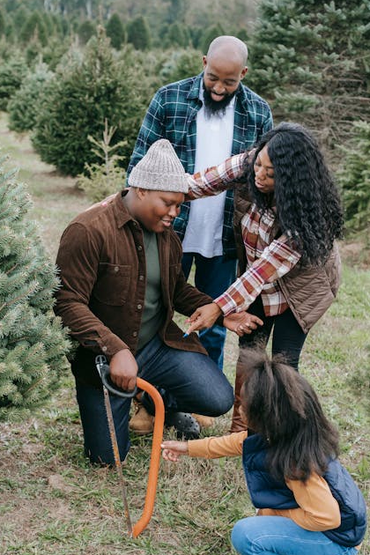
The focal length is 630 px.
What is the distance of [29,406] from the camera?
2748 mm

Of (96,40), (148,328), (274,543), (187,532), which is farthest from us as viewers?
(96,40)

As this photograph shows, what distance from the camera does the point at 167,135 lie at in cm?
383

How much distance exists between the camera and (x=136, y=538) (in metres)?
2.84

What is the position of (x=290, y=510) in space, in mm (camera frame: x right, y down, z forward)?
(421, 932, 2531)

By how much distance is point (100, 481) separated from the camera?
3234mm

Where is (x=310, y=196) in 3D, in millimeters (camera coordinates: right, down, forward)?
(589, -383, 2954)

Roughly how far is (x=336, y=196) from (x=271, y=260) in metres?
0.44

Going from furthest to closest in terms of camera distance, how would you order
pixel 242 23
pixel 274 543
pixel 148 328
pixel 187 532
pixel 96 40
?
pixel 242 23 > pixel 96 40 > pixel 148 328 > pixel 187 532 > pixel 274 543

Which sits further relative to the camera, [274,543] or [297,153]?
[297,153]

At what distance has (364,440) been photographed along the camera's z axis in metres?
3.89

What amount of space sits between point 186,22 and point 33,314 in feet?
171

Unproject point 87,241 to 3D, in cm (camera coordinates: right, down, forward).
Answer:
(-47, -17, 303)

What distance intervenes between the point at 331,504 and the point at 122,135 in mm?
8695

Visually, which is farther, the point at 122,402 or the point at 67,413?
the point at 67,413

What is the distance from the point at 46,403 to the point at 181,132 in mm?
1834

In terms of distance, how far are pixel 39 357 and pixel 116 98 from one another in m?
8.11

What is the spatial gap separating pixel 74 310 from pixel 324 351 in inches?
110

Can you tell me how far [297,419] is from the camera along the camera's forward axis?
239 centimetres

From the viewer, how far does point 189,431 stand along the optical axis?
3.75 meters

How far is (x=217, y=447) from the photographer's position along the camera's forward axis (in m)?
2.73

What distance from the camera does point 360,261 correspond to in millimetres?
7760

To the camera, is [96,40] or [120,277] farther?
[96,40]
